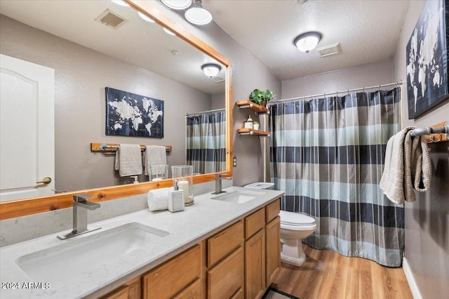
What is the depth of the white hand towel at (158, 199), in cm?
128.5
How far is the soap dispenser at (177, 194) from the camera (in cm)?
128.1
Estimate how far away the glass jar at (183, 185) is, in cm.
149.9
